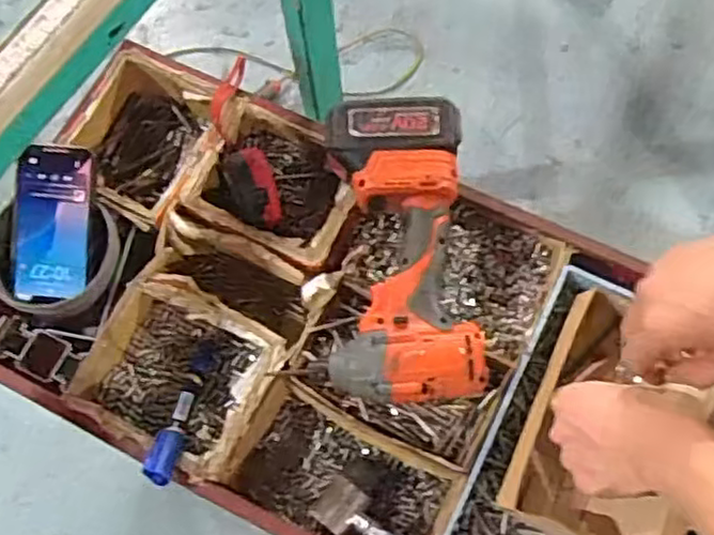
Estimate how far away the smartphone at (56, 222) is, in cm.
65.5
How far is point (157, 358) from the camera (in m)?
0.614
